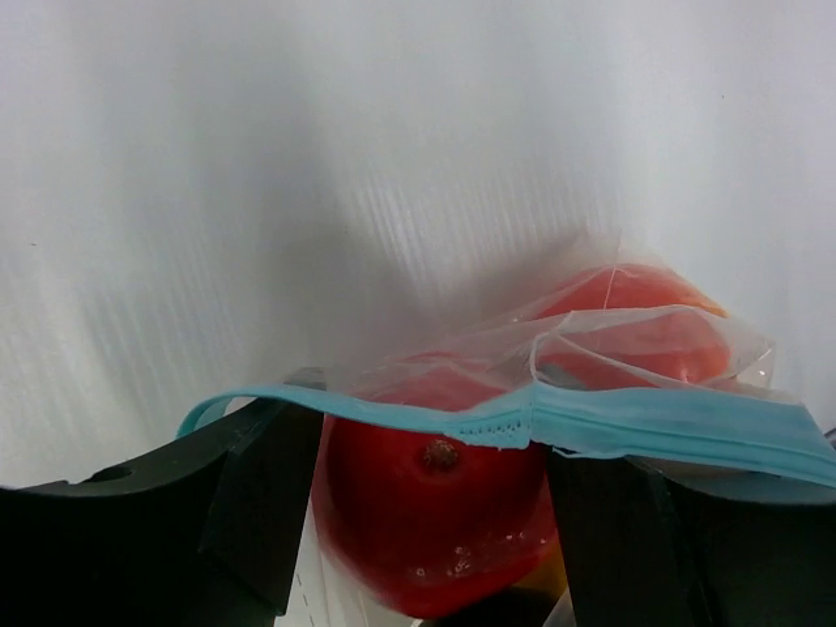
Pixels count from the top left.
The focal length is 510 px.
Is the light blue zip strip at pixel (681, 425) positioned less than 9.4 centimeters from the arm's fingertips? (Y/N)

Y

